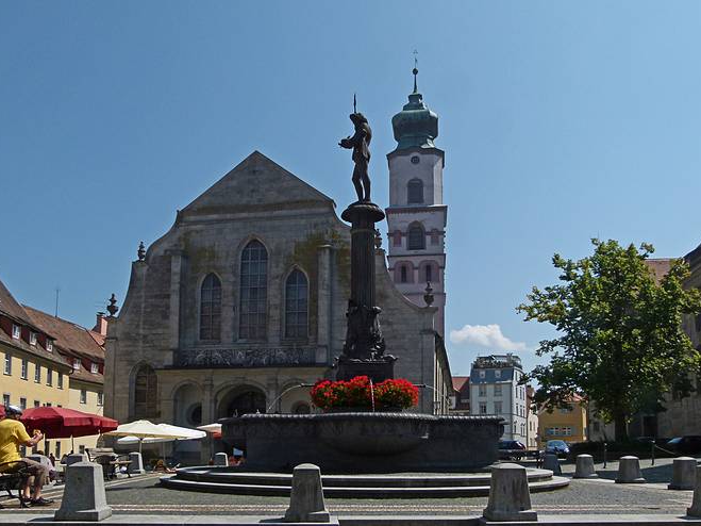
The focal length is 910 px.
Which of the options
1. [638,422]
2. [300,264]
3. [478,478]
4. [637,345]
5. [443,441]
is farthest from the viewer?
[638,422]

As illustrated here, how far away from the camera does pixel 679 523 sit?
10.9 m

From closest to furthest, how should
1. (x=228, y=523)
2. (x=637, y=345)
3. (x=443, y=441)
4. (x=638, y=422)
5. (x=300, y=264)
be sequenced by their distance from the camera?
(x=228, y=523), (x=443, y=441), (x=637, y=345), (x=300, y=264), (x=638, y=422)

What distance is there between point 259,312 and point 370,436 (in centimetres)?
2823

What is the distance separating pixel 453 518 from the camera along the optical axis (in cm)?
1100

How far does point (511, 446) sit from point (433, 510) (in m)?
36.5

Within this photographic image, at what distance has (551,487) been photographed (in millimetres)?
16627

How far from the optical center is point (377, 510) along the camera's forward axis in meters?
12.4

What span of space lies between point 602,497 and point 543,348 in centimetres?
2489

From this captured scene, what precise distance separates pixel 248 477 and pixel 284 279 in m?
29.4

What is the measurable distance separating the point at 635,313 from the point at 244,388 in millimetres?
18665

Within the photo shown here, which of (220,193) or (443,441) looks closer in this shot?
(443,441)

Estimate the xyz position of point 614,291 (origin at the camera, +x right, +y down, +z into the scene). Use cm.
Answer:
(1125, 120, 3891)

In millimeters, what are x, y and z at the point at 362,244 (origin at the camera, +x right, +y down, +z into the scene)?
(272, -434, 21266)

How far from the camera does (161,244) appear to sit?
154ft

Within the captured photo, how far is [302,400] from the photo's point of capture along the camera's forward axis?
143 feet

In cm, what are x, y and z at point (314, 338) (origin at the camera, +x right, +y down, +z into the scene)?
(-174, 360, 4378)

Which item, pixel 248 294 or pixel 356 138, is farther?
pixel 248 294

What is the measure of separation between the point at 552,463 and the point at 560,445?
102 feet

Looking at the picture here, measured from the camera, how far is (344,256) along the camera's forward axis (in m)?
44.5

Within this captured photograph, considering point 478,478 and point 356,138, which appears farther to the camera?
point 356,138

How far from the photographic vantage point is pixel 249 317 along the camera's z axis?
45.0 m

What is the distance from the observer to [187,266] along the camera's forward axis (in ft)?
152
